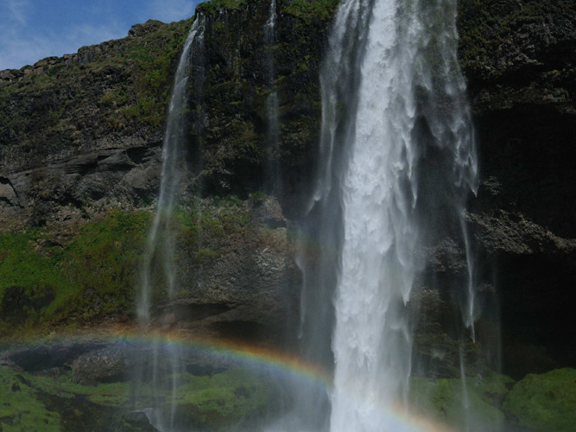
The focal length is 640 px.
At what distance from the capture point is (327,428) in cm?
3178

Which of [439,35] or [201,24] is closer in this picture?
[439,35]

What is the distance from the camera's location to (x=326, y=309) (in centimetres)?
3578

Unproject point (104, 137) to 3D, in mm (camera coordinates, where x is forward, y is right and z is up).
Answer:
(43633, -12530, 5346)

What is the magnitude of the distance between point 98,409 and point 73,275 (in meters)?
9.58

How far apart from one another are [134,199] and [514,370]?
25.6 meters

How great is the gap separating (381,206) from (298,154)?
5874 millimetres

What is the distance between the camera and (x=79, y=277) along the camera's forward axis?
133 feet

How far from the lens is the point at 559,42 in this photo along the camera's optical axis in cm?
2861

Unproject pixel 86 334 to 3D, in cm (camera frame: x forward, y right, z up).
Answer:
(3819, -1205, -711)

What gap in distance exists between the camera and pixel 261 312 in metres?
36.5

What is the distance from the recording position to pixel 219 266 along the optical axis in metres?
36.9

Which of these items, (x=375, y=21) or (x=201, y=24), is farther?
(x=201, y=24)

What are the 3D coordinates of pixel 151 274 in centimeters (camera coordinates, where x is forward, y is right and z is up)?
(3837, -821, -351)

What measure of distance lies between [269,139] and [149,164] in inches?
393

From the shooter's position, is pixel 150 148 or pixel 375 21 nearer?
pixel 375 21

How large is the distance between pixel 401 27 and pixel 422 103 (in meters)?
4.43

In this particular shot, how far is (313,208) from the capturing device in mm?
35983

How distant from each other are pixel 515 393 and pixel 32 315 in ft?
93.9

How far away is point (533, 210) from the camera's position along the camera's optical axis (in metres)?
30.9

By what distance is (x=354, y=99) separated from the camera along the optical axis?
34.1m
